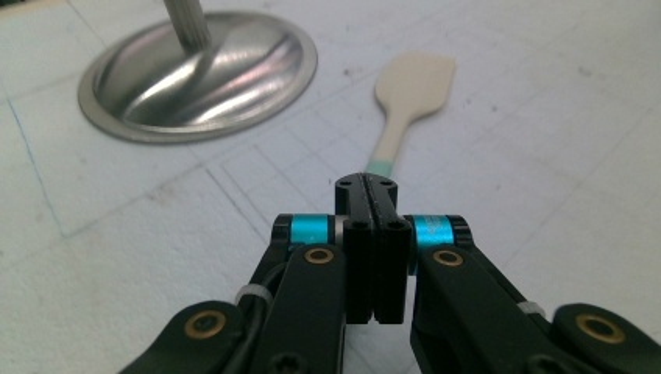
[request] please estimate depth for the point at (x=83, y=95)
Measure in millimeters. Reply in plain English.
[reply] The point at (x=83, y=95) is at a depth of 197 mm.
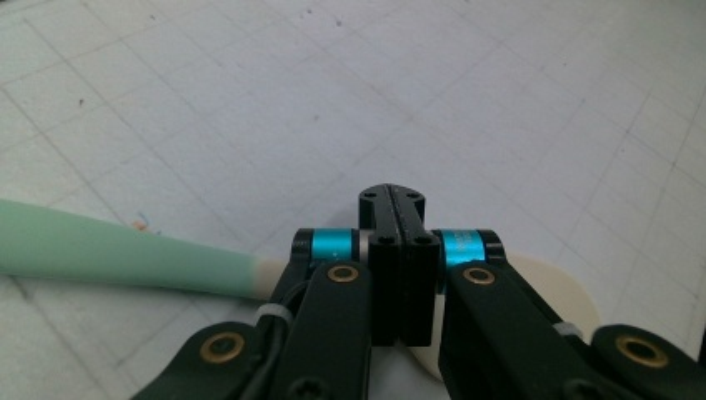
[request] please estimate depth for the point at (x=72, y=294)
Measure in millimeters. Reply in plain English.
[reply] The point at (x=72, y=294) is at a depth of 88 mm.
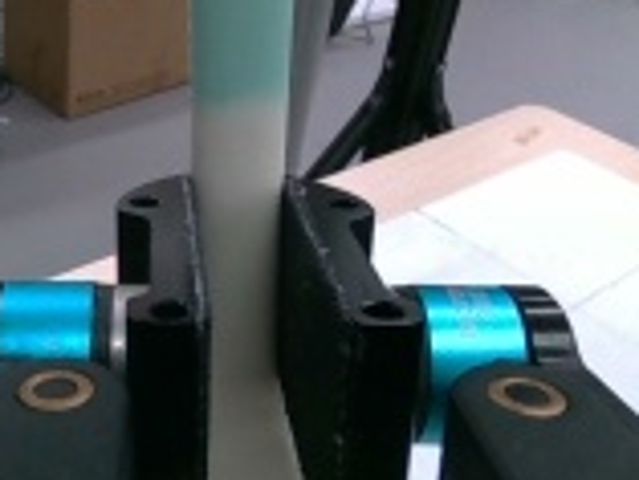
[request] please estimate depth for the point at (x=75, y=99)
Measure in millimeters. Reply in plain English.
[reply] The point at (x=75, y=99) is at a depth of 1979 mm.
